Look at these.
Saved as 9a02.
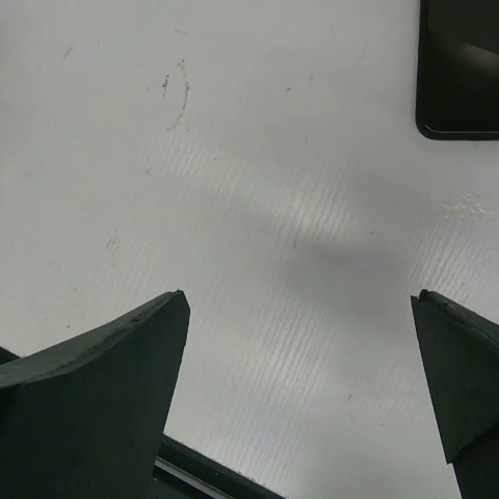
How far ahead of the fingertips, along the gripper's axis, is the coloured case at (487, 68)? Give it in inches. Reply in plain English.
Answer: About 6.0 in, forward only.
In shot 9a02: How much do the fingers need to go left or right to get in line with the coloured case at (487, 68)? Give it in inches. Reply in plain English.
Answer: That's 4.3 in right.
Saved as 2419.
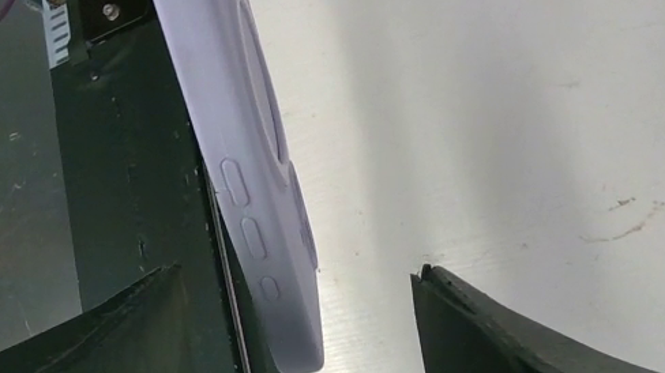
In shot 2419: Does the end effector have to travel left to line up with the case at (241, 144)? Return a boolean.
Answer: True
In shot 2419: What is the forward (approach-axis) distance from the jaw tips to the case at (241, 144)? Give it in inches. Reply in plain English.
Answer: About 0.2 in, forward only.
